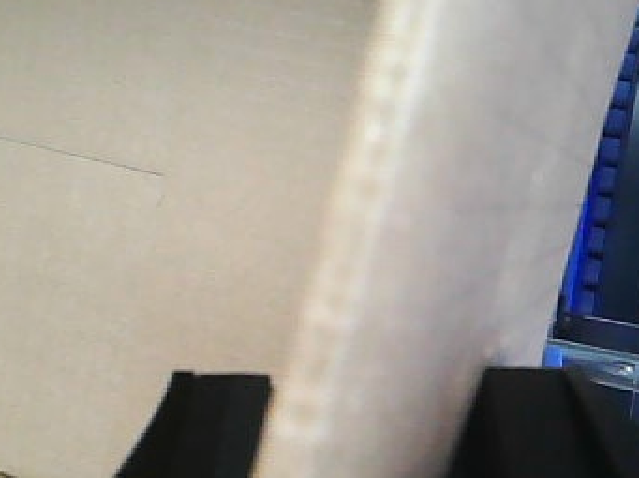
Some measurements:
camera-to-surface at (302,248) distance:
13.4 in.
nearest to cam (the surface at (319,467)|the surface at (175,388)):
The surface at (319,467).
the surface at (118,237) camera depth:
13.7 in.
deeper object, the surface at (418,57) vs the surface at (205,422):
The surface at (205,422).
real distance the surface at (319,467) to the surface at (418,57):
1.3 in.
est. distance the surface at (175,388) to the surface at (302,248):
9.1 in.
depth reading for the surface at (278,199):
13.2 in.
